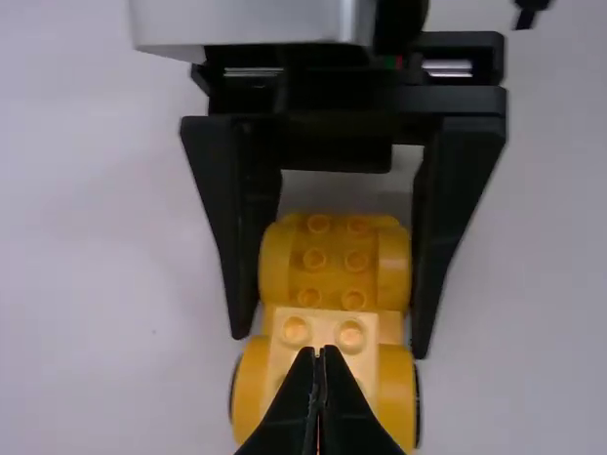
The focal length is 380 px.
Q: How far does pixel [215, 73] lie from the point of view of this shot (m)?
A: 0.125m, roughly.
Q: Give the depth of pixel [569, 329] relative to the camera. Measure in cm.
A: Somewhere near 14.5cm.
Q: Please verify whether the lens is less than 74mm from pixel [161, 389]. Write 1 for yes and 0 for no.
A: 0
